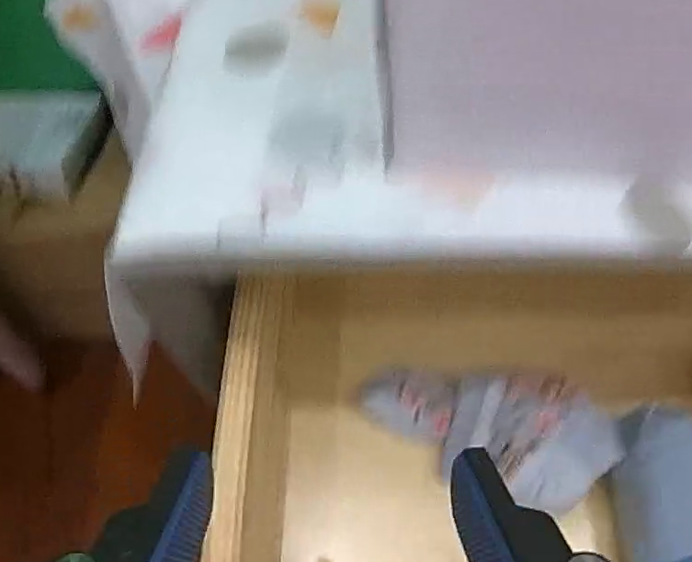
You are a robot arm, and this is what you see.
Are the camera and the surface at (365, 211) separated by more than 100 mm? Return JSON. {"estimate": true}
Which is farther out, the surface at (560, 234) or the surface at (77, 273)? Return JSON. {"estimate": "surface at (77, 273)"}
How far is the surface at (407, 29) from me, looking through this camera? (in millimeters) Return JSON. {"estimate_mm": 158}
